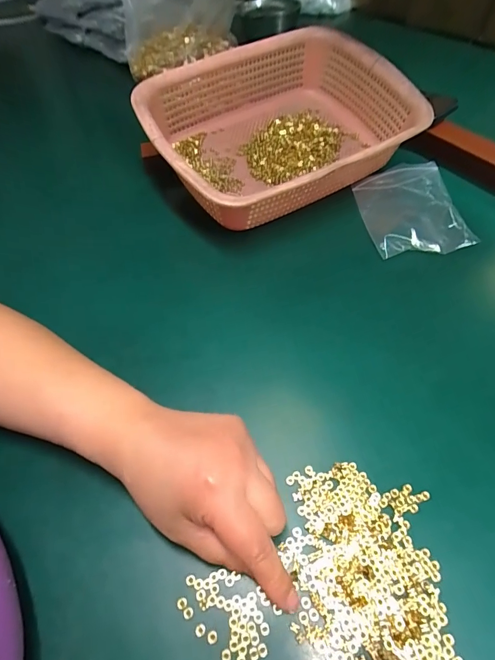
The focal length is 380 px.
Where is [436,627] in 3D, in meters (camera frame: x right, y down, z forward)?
(0.103, 0.161, 0.205)

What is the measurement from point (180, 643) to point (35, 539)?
0.372ft

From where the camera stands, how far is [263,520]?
208 millimetres

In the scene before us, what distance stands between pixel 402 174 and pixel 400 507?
37.8cm

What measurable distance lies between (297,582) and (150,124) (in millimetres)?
423

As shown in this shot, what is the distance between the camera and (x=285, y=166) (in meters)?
0.480

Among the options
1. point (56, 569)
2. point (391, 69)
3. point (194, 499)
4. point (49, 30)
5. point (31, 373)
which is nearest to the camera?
point (194, 499)

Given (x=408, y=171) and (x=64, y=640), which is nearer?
(x=64, y=640)

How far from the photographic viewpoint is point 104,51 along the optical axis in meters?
0.815

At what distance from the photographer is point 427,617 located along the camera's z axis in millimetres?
208

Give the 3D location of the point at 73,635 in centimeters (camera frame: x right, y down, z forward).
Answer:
(-9.8, 17.2, 21.4)

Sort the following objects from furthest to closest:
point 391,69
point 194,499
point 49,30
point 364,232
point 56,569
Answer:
point 49,30, point 391,69, point 364,232, point 56,569, point 194,499

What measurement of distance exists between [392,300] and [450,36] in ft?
2.178

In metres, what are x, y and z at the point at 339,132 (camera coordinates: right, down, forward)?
(0.123, -0.264, 0.506)

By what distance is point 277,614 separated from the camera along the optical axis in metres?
0.213

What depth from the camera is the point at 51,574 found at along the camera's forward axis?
233 mm

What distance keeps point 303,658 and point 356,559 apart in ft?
0.187

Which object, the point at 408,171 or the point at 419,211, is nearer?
the point at 419,211

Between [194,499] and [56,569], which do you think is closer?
[194,499]

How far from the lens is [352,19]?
93.7 cm

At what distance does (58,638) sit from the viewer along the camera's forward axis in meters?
0.213

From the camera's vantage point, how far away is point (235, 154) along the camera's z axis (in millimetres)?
484

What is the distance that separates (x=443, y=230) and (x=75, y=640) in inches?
17.36
